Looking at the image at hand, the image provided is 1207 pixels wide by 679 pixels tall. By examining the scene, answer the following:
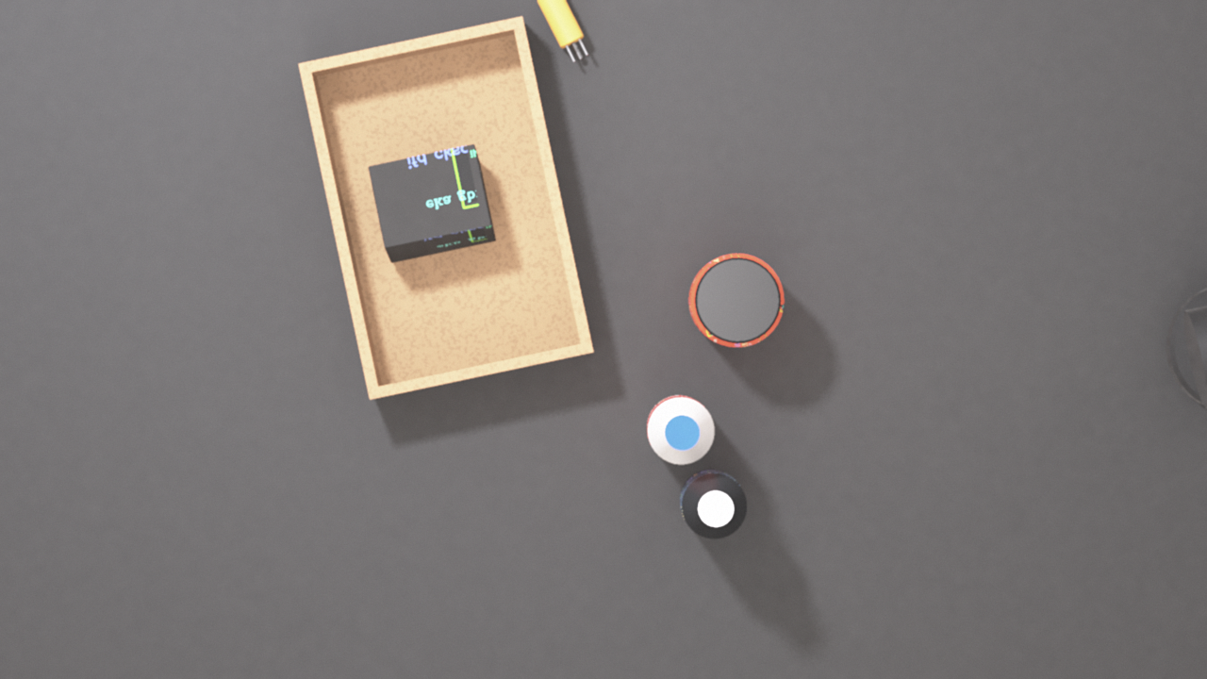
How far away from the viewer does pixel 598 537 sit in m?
4.088

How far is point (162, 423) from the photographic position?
13.411 ft

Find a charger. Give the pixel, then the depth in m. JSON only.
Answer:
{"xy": [563, 24], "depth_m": 4.050}

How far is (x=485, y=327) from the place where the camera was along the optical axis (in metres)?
4.084

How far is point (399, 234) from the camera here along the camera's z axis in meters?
4.004

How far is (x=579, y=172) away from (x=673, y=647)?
432 mm

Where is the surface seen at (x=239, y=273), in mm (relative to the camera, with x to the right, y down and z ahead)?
(-325, -58, 4087)

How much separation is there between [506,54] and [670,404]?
0.362 m

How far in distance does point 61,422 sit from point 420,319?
0.332m

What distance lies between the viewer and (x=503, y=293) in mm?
4084

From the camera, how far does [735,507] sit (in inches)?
155.24

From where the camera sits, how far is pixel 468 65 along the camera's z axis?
13.395 ft

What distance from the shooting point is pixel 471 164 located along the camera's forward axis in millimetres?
4013

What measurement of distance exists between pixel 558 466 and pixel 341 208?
301mm

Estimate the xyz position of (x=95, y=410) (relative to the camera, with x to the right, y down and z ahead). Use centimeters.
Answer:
(-45.2, 6.3, 408.8)

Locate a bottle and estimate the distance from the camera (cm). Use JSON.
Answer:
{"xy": [680, 430], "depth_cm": 391.7}
